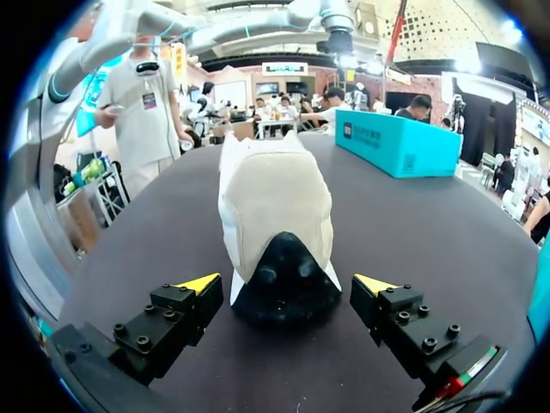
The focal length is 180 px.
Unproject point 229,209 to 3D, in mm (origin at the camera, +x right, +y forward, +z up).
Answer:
(-30, 91, 1)

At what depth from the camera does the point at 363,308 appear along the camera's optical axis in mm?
85

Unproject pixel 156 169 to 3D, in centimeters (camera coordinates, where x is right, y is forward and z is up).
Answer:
(-66.0, 72.4, 21.5)

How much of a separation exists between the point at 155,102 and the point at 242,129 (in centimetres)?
184.6

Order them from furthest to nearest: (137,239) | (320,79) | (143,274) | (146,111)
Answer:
(320,79) > (146,111) > (137,239) > (143,274)

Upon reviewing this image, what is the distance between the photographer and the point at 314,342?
0.11 metres

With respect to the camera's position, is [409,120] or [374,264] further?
[409,120]

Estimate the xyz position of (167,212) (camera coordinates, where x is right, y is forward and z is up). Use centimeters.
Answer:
(-21.7, 27.6, -0.2)

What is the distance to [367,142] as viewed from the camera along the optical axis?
0.44 metres

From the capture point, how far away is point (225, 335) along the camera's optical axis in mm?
112

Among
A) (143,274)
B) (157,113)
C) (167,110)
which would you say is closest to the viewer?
(143,274)

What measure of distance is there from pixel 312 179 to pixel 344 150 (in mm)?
545

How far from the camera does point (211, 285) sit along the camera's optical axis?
3.81 inches

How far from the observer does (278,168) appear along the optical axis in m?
0.09

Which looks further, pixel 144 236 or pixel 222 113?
pixel 222 113

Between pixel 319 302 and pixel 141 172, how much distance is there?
0.93m

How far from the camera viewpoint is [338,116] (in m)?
0.57

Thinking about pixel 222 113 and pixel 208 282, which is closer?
pixel 208 282

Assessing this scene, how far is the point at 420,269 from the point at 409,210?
0.428 ft

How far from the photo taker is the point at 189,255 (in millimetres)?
190

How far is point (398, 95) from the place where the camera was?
4.01 metres

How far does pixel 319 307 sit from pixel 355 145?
511 mm

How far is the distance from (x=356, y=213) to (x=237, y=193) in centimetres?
20.5
